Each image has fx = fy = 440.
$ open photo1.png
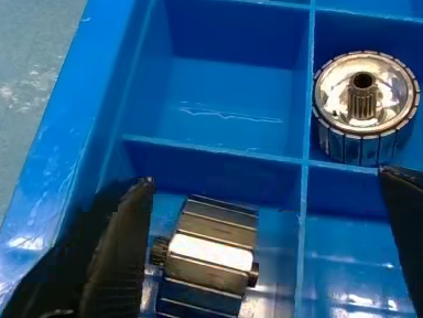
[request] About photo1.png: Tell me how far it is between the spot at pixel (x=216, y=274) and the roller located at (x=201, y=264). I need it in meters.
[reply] 0.005
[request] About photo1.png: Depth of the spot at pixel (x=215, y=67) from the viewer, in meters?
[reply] 0.167
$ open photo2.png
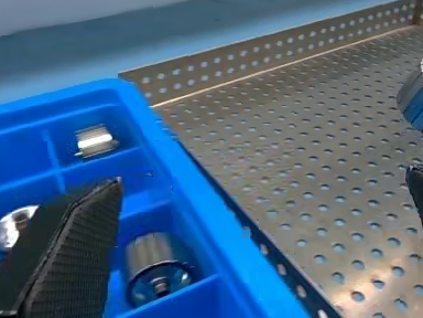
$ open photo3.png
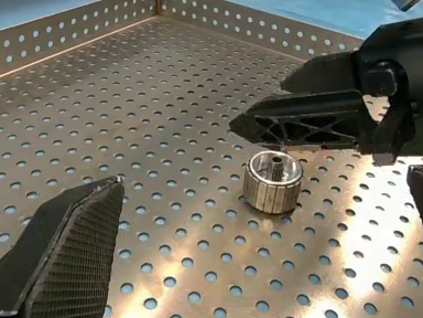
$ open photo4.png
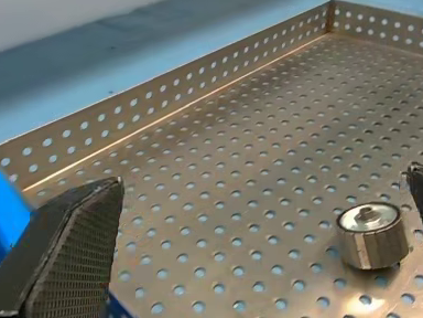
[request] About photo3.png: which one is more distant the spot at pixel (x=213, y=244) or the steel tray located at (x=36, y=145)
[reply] steel tray located at (x=36, y=145)
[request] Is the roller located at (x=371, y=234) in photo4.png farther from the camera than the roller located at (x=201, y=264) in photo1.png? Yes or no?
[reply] Yes.
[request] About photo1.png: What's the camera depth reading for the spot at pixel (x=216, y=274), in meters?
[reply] 0.112
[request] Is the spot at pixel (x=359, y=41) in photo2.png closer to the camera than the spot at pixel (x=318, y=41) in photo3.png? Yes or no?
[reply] No.
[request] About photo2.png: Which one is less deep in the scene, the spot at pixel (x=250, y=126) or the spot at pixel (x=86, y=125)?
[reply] spot at pixel (x=86, y=125)
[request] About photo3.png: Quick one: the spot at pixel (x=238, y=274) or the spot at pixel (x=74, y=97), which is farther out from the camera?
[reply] spot at pixel (x=74, y=97)
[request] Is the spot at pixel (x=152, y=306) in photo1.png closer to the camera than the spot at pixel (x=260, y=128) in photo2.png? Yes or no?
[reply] Yes.
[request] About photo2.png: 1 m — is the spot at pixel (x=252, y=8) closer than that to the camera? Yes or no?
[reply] Yes.
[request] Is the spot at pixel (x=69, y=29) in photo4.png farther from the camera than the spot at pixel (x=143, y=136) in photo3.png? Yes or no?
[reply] Yes.
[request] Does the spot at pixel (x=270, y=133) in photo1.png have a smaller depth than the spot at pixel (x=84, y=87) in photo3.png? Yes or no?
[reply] Yes.
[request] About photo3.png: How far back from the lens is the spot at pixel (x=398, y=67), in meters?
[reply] 0.184
